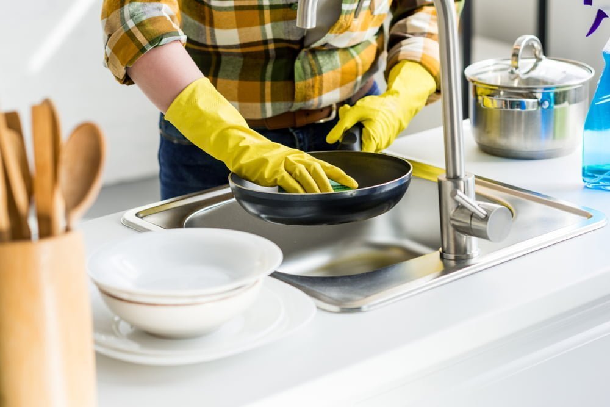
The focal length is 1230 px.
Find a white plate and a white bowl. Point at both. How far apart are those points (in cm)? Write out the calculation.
White plate: pixel (214, 346), depth ≈ 132.7 cm
White bowl: pixel (183, 264), depth ≈ 143.1 cm
Offset across the image ≈ 9.4 cm
Depth offset = 143.1 − 132.7 = 10.4 cm
Total distance = √(offset across the image² + depth offset²) = √(9.4² + 10.4²) = 14.0 cm
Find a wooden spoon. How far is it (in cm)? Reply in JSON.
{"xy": [46, 168], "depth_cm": 111.7}
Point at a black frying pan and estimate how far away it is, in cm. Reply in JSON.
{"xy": [333, 205], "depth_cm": 164.0}
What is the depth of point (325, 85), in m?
2.09
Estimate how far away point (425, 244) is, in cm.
189.4
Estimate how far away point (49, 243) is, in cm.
112.4
